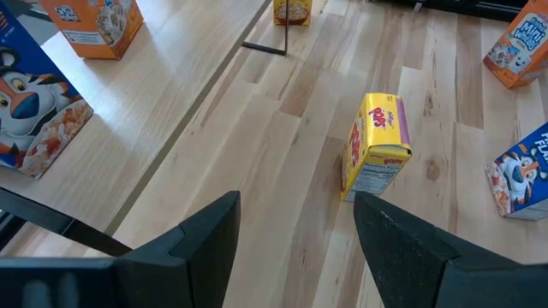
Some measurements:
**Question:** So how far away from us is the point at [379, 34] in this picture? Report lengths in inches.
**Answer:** 21 in from the camera.

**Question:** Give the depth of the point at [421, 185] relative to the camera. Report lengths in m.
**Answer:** I'd say 0.37 m.

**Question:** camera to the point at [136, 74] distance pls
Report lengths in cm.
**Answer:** About 27 cm.

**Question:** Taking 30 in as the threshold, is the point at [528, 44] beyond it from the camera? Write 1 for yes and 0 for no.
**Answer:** 0

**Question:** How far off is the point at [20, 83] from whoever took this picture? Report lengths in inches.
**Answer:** It's about 7 in away.

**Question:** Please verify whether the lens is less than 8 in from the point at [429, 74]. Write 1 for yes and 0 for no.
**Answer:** 0

